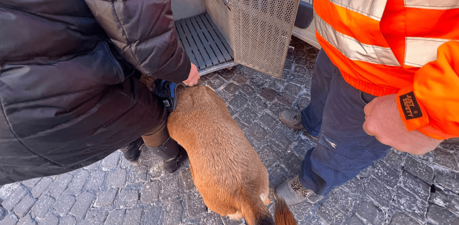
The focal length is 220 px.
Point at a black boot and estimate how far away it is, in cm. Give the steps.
Position in the image: (170, 154)
Opposite edges: (161, 145), (180, 163)
Apparent span = sqrt((180 - 161)^2 + (163 - 145)^2) = 26 px
True span ≈ 14.8 cm
Depth = focal length * true span / apparent span = 220 * 14.8 / 26 = 125.2 cm
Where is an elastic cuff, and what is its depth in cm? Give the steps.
Position in the image: (411, 109)
Opposite edges: (402, 88), (419, 127)
Apparent span = sqrt((419 - 402)^2 + (127 - 88)^2) = 43 px
True span ≈ 9.0 cm
Depth = focal length * true span / apparent span = 220 * 9.0 / 43 = 46.0 cm
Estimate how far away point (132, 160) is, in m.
1.360
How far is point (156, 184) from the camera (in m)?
1.300
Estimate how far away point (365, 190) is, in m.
1.166
